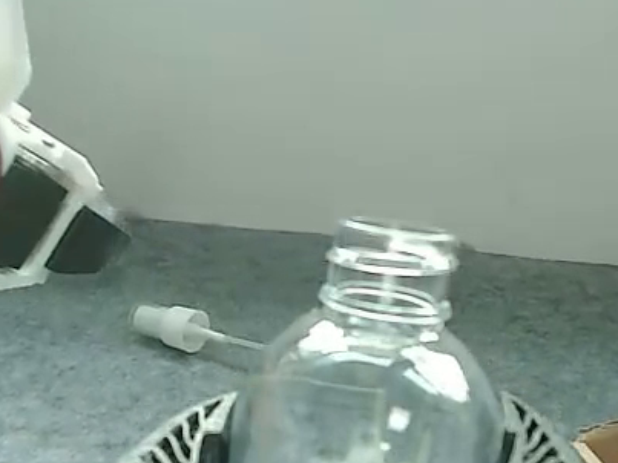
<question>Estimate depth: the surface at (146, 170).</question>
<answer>Around 51.5 cm</answer>
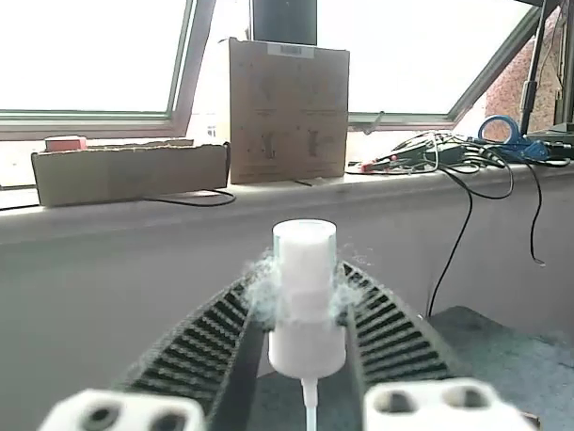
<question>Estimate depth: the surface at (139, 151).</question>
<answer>Around 43.8 cm</answer>
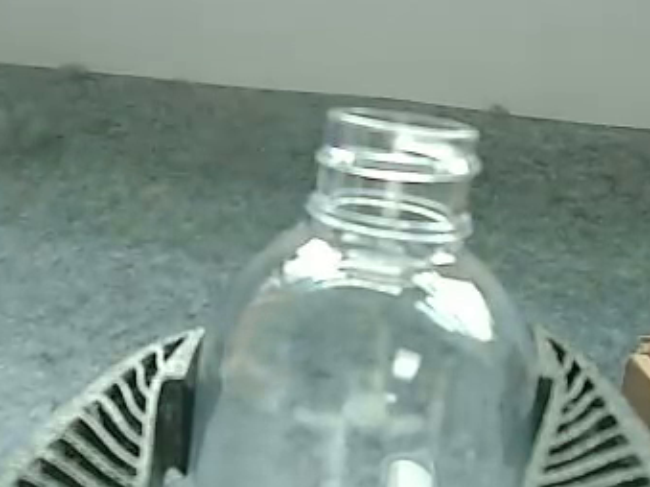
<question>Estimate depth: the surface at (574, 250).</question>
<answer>Around 36.7 cm</answer>
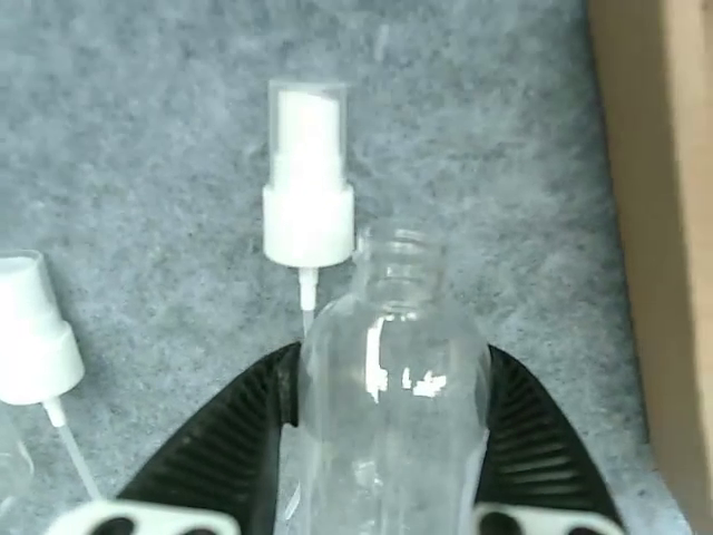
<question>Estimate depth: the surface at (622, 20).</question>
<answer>Around 9.3 cm</answer>
